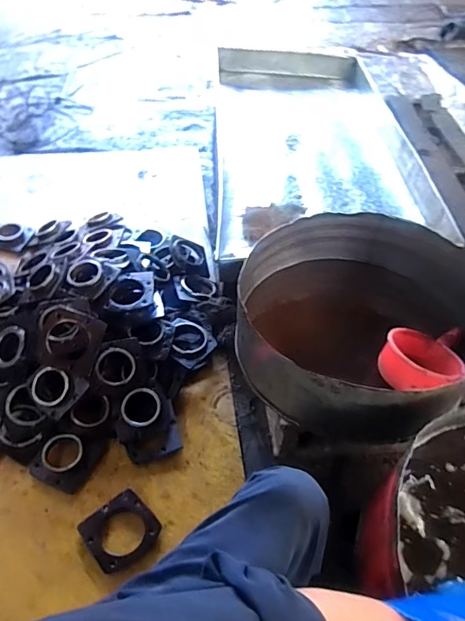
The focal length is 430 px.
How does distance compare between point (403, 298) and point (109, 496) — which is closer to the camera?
point (109, 496)

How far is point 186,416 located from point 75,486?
330 mm

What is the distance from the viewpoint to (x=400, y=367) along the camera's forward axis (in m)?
0.905

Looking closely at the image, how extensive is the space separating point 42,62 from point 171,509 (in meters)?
2.500

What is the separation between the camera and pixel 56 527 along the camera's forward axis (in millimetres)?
952

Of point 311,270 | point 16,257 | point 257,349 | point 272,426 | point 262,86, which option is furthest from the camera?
point 262,86

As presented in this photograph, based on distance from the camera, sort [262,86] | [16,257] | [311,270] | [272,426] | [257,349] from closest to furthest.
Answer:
1. [257,349]
2. [272,426]
3. [311,270]
4. [16,257]
5. [262,86]

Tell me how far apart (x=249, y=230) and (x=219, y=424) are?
70.3 cm

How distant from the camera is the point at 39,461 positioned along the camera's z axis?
3.484 ft

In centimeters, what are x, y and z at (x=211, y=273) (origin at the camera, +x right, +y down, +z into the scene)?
(-7.6, -12.0, 151.1)

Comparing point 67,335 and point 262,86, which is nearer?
point 67,335

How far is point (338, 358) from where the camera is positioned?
129.8 cm

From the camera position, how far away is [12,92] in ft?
7.452

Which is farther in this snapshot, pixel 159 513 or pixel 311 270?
pixel 311 270

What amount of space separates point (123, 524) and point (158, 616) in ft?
2.611

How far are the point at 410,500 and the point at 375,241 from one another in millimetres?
680

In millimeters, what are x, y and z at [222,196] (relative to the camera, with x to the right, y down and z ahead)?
(-37, -380, 1527)

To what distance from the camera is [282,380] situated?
877 millimetres

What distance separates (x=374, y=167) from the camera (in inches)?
68.39

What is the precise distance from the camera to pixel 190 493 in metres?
1.001

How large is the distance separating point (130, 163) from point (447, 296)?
1.422 meters

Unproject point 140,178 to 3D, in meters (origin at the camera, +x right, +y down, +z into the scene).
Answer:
(-0.387, -0.541, 1.866)

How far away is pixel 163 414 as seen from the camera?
1104 millimetres
